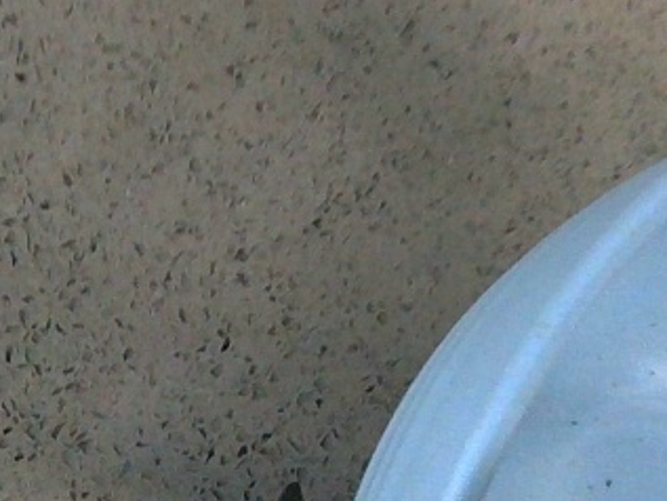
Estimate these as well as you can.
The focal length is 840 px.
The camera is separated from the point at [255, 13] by 19.6 cm.
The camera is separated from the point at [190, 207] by 17.6 cm.
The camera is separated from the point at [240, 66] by 19.0 cm.
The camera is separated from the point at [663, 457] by 14.0 cm.
